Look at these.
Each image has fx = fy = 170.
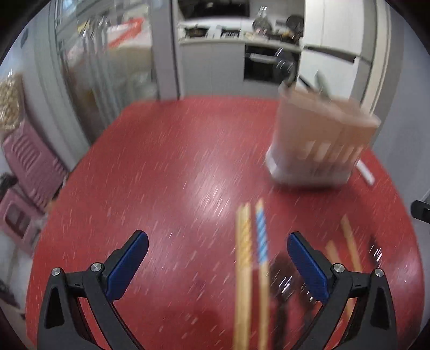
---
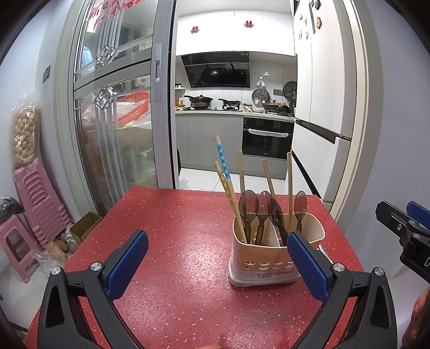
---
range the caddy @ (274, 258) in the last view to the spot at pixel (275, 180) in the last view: 188 cm
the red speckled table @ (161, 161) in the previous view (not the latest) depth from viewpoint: 29 cm
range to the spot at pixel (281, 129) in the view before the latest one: 20 cm
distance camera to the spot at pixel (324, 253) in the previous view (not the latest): 17 cm
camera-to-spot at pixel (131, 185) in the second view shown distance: 78 cm
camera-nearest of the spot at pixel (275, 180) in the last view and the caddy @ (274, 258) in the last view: the caddy @ (274, 258) in the last view
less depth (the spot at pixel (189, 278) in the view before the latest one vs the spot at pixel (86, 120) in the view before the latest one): the spot at pixel (189, 278) in the view before the latest one
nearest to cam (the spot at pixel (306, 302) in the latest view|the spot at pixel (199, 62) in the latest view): the spot at pixel (306, 302) in the latest view
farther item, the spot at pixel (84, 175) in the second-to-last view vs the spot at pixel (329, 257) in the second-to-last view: the spot at pixel (84, 175) in the second-to-last view
